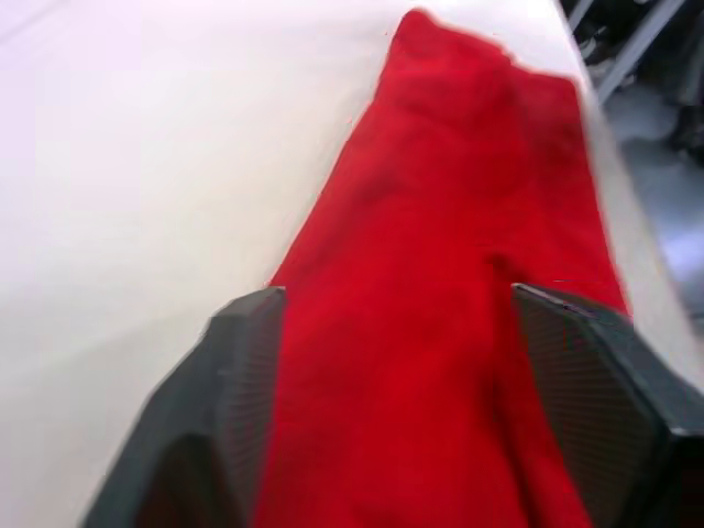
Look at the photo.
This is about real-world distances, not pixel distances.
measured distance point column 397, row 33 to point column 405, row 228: 20.2cm
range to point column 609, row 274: 21.5cm
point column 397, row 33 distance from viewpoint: 32.6cm
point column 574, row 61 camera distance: 38.1cm
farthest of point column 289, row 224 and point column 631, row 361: Point column 289, row 224
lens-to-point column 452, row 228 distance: 20.7cm
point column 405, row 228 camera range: 20.0cm
